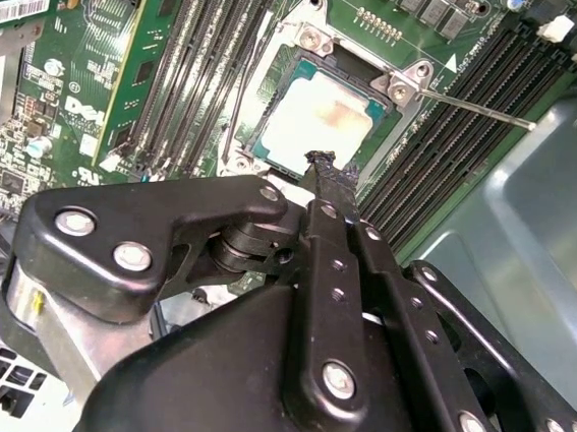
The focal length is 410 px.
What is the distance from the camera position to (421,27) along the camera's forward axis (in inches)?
6.66

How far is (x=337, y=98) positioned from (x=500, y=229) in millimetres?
97

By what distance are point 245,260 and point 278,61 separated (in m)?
0.11

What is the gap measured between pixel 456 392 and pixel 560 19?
5.94 inches

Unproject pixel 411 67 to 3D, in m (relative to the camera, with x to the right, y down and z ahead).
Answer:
(0.055, -0.066, 0.177)

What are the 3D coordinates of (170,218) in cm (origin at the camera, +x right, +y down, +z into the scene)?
(-2.5, 0.0, 8.5)

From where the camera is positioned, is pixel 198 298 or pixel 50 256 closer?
pixel 50 256

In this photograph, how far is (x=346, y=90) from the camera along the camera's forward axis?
18.0 cm

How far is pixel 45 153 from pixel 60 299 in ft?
0.58

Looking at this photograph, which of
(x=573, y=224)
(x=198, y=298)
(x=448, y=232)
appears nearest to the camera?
(x=573, y=224)

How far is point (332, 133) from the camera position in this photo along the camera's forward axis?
191mm

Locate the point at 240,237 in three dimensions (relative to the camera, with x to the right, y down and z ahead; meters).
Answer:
(-0.013, 0.006, 0.107)

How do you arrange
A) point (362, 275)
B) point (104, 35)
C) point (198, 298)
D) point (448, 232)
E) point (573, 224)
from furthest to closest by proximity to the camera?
1. point (198, 298)
2. point (448, 232)
3. point (104, 35)
4. point (573, 224)
5. point (362, 275)

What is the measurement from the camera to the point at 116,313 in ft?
0.22

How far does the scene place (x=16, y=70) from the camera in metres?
0.19

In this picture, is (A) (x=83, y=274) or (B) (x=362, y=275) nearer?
(A) (x=83, y=274)

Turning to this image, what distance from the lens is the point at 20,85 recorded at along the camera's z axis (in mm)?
193

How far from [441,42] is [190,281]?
0.480 ft

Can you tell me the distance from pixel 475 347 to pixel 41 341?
9.8 centimetres

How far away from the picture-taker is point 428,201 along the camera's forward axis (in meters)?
0.22

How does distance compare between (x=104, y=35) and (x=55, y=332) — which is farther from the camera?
(x=104, y=35)

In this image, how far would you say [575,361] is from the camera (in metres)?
0.13

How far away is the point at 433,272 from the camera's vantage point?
123 mm
